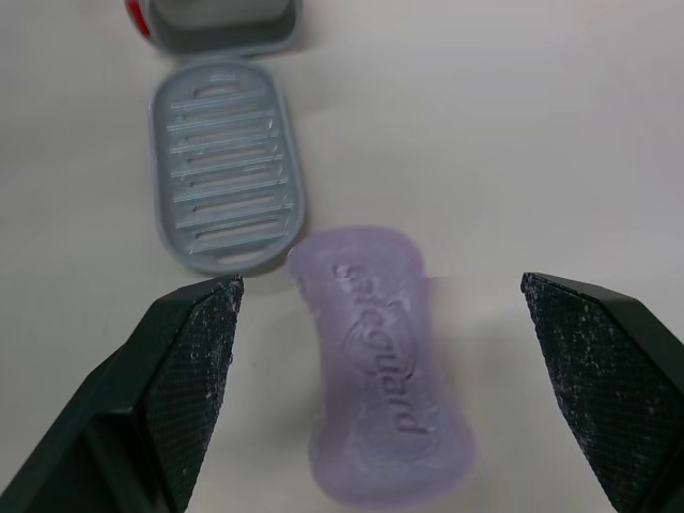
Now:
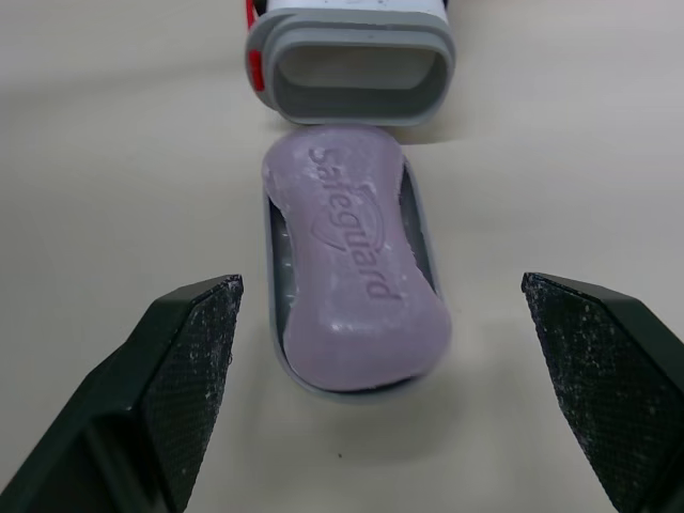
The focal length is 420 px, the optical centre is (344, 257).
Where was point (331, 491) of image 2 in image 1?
hidden
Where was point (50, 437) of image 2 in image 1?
on the gripper
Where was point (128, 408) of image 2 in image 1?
on the gripper
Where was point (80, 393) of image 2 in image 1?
on the gripper
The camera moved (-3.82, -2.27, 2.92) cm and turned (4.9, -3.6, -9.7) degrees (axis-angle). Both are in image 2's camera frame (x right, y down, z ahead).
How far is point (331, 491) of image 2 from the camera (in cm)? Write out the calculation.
Match in image 1: hidden, so can't triangulate
Estimated depth ≈ 10.1 cm
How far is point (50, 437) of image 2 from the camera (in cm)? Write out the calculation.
Match in image 1: it moves with the camera, so can't triangulate
Estimated depth ≈ 5.5 cm
